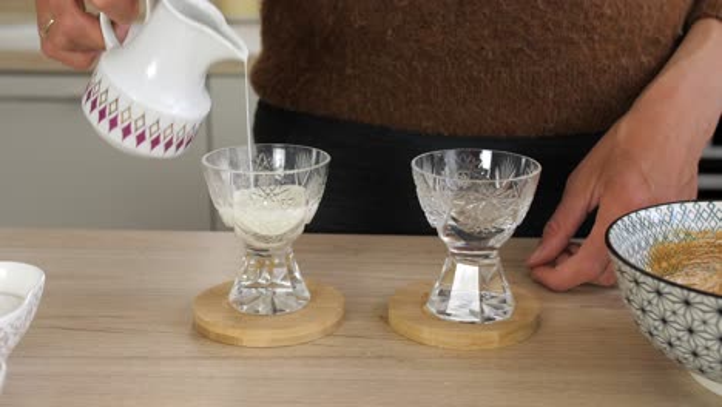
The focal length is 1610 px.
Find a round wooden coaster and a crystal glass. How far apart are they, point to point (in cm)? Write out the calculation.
Round wooden coaster: pixel (267, 326), depth ≈ 98.1 cm
Crystal glass: pixel (474, 225), depth ≈ 100.0 cm
Difference in the image plane ≈ 14.1 cm
Depth difference = 100.0 − 98.1 = 1.9 cm
Distance = √(difference in the image plane² + depth difference²) = √(14.1² + 1.9²) = 14.2 cm
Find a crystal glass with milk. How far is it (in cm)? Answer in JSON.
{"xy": [267, 218], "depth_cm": 99.3}
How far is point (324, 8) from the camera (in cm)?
124.8
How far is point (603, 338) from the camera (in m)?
0.985
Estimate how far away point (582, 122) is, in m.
1.263
